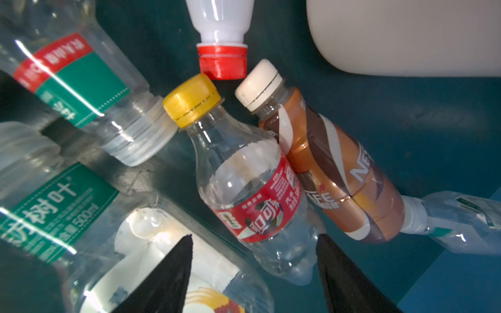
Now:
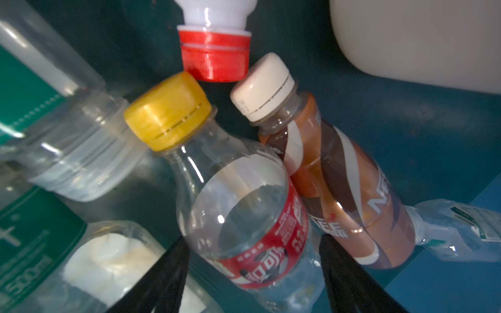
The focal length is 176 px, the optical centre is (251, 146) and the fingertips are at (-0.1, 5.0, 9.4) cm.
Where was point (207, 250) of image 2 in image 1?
[219, 203]
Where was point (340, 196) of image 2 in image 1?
[326, 167]
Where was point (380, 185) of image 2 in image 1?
[361, 158]
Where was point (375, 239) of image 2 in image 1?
[363, 208]
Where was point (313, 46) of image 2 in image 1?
[299, 53]
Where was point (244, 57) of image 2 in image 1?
[243, 62]
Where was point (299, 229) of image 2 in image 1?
[292, 191]
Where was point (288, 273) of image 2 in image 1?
[284, 228]
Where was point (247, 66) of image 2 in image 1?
[245, 68]
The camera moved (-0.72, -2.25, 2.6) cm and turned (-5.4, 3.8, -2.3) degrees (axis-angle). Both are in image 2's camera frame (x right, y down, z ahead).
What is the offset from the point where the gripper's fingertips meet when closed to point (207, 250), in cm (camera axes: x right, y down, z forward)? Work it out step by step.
Match in image 1: (219, 203)
Lens distortion: small
With the camera's turn undone = (219, 203) rotated by (5.4, -3.8, 2.3) degrees = (206, 184)
Disparity in y = 184 - 250 = -66 px
Pixels from centre = 184 - 146 = 38 px
Depth = (focal length * move down - pixels from centre * move ahead) / disparity = (176 * (-2.25) - 38 * 2.6) / (-66) = (-396 - 98.8) / (-66) = -494.8 / (-66) = 7.5 cm
Right of the camera ~ -1.9 cm
Down from the camera ~ 4.2 cm
From the fingertips = (right, down, depth) - fingertips = (-1.9, 4.2, 7.5) - (-0.1, 5.0, 9.4) = (-1.8, -0.8, -1.9) cm
Between the fingers? maybe
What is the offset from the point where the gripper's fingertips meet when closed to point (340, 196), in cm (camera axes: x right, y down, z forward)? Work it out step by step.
Match in image 1: (326, 167)
Lens distortion: small
With the camera's turn undone = (326, 167) rotated by (5.4, -3.8, 2.3) degrees = (312, 153)
Disparity in y = 153 - 196 = -43 px
Pixels from centre = 153 - 146 = 7 px
Depth = (focal length * move down - pixels from centre * move ahead) / disparity = (176 * (-2.25) - 7 * 2.6) / (-43) = (-396 - 18.2) / (-43) = -414.2 / (-43) = 9.6 cm
Right of the camera = (x - centre x) * depth / focal length = (340 - 251) * 9.6 / 176 = 4.9 cm
Down from the camera = (y - centre y) * depth / focal length = (196 - 146) * 9.6 / 176 = 2.7 cm
From the fingertips = (right, down, depth) - fingertips = (4.9, 2.7, 9.6) - (-0.1, 5.0, 9.4) = (5.0, -2.3, 0.2) cm
Between the fingers? no
